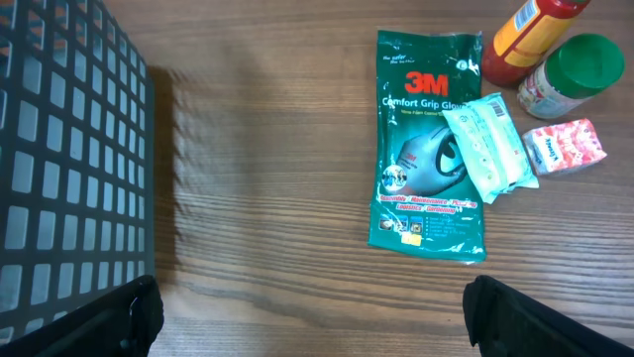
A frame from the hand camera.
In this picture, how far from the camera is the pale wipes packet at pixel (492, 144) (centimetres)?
Close to 37.2 centimetres.
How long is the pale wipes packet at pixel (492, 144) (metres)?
0.115 metres, roughly.
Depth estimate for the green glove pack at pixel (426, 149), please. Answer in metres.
Approximately 0.396 metres.
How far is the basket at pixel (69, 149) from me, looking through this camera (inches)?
It's roughly 10.0 inches from the lens.
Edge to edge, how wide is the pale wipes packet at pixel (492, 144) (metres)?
Roughly 0.073 metres.
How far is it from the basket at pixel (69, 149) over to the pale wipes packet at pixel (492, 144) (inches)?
Around 16.6 inches.
